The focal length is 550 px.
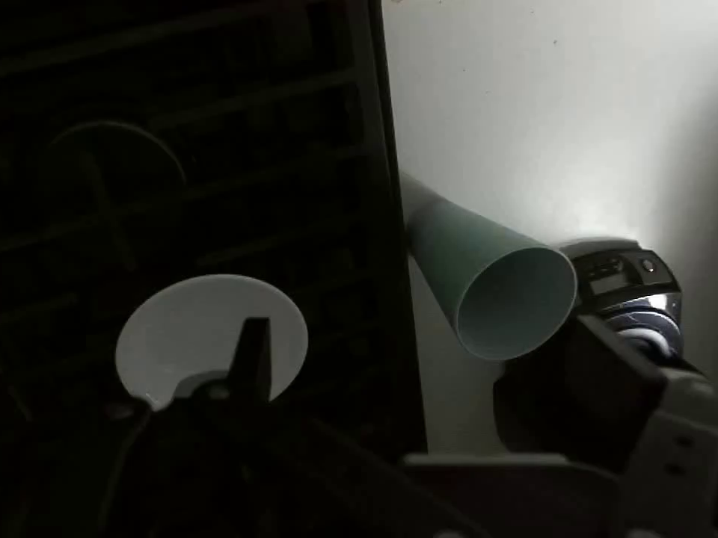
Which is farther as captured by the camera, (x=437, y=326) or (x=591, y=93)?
(x=437, y=326)

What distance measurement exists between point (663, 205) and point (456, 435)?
1.026ft

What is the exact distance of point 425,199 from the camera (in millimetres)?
462

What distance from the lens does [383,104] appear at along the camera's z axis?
1.292 feet

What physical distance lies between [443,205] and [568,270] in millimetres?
121

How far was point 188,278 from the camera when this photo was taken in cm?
38.3

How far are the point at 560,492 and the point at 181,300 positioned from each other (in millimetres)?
323

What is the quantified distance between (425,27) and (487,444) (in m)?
0.46

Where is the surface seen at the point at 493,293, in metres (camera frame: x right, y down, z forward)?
(0.102, 0.019, 0.432)

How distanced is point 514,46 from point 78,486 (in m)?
0.42

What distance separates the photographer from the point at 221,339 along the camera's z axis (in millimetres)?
419

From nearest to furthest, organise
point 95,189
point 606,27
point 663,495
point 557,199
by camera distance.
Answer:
point 663,495 < point 95,189 < point 606,27 < point 557,199

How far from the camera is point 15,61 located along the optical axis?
31.8 centimetres

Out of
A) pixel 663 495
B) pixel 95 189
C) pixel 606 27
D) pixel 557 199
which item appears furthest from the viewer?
pixel 557 199

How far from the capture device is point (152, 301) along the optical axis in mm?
359

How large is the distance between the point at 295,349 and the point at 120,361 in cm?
12.9

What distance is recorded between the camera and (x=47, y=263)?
372mm

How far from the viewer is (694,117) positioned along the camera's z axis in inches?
19.71

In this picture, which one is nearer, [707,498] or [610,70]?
[707,498]

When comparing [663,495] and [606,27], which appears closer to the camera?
[663,495]

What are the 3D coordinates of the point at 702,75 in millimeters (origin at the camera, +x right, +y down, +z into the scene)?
(284, -162, 481)

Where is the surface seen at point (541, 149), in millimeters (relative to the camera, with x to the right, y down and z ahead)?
(150, -100, 471)

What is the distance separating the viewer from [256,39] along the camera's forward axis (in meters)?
0.36
